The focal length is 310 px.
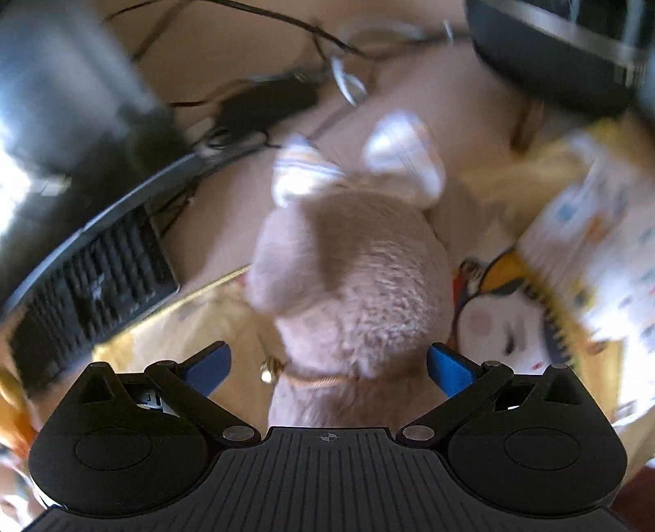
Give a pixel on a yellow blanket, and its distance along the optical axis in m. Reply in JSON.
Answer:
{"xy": [197, 323], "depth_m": 0.269}

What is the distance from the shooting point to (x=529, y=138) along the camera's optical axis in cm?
24.6

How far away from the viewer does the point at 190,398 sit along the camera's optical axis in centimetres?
7.2

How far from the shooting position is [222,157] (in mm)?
335

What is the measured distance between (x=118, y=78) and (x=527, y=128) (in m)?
0.379

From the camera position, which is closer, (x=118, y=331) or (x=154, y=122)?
(x=154, y=122)

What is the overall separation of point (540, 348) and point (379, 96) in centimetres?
31.1

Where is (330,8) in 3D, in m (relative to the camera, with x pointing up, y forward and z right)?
(0.316, 0.266, 0.003)

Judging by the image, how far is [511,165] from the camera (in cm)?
24.3

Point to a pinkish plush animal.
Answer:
(352, 282)

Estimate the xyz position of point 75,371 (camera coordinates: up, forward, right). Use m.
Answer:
(-0.137, 0.294, -0.342)

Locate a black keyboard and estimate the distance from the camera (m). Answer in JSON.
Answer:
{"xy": [94, 295], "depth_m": 0.280}

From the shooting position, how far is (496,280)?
0.214 meters

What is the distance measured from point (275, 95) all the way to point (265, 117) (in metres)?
0.029

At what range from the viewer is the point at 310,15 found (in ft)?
0.883

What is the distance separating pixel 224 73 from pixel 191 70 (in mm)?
42

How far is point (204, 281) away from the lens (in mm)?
285

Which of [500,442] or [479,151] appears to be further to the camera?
[479,151]

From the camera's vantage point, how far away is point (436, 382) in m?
0.115

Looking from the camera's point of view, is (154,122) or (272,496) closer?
(272,496)
